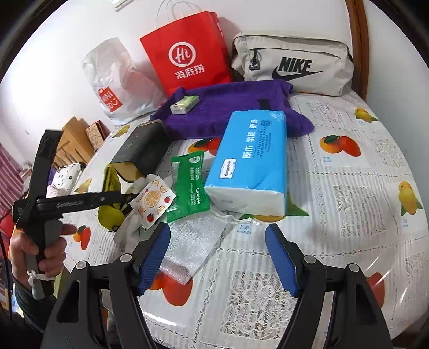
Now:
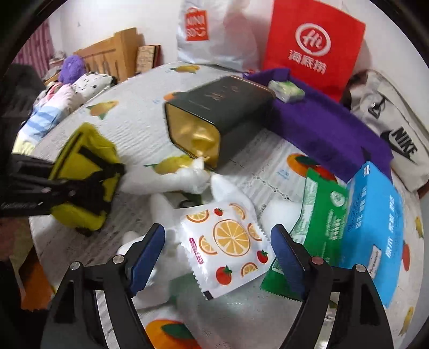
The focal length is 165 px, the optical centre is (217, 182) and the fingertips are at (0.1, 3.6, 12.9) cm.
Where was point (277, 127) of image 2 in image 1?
[177, 136]
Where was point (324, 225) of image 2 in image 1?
[189, 176]
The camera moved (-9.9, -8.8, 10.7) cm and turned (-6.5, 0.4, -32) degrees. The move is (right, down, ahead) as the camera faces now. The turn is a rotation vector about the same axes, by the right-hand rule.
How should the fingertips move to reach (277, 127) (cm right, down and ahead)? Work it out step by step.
Same point in image 1: (177, 136)
Lens distortion: too large to triangulate
Estimated depth ≈ 21.9 cm
Right of the camera ≈ 8.6 cm
Down from the camera ≈ -8.0 cm
Offset = (right, down, depth) - fingertips = (8.6, -8.0, 21.9) - (0.1, 3.6, 12.9) = (8.5, -11.6, 9.0) cm
Between the fingers? no
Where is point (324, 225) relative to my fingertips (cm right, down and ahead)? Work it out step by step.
Same point in image 1: (189, 176)
Lens distortion: too large to triangulate
Estimated depth ≈ 11.2 cm
Right of the camera ≈ 8.7 cm
Down from the camera ≈ 3.5 cm
Offset = (right, down, depth) - fingertips = (8.7, 3.5, 11.2) - (0.1, 3.6, 12.9) = (8.6, -0.1, -1.7) cm
Between the fingers? no
